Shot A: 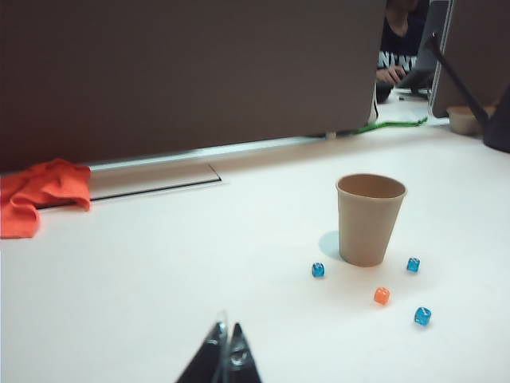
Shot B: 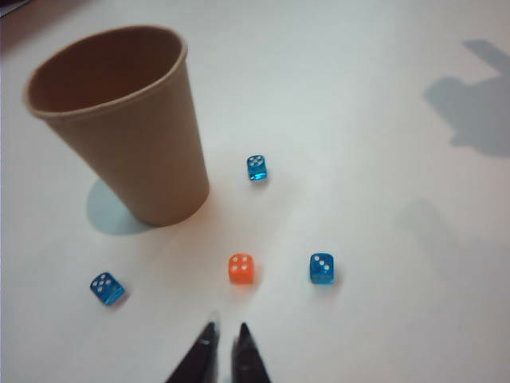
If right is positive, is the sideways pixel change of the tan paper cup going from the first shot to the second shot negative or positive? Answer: Negative
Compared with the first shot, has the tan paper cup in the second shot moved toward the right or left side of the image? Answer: Left
